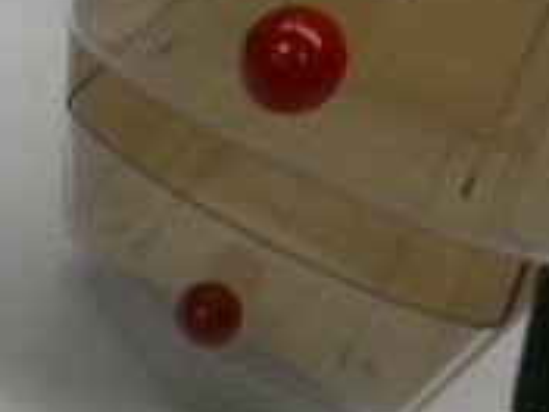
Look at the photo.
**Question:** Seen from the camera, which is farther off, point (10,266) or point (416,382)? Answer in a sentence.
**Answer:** Of point (10,266) and point (416,382), the one farther from the camera is point (10,266).

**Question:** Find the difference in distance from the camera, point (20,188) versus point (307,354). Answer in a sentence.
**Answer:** The depth of point (20,188) minus the depth of point (307,354) comes out to 6.5 cm.

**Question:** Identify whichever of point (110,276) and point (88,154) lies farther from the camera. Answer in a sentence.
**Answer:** Of point (110,276) and point (88,154), the one farther from the camera is point (110,276).

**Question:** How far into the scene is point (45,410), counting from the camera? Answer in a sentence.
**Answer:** In this image, the depth of point (45,410) is roughly 20.3 cm.

